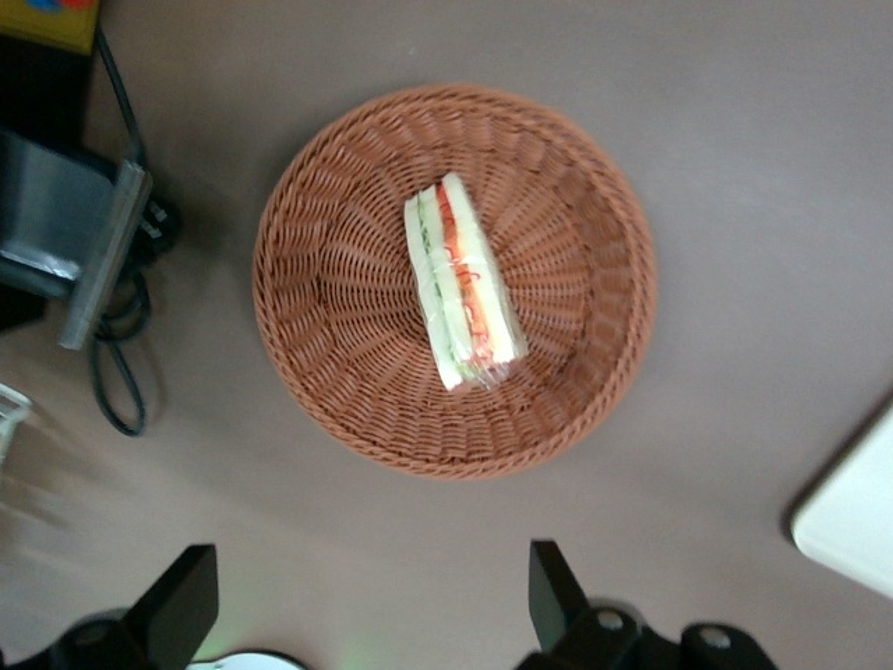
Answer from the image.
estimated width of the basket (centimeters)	29.2
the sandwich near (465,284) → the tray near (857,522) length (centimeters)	42.7
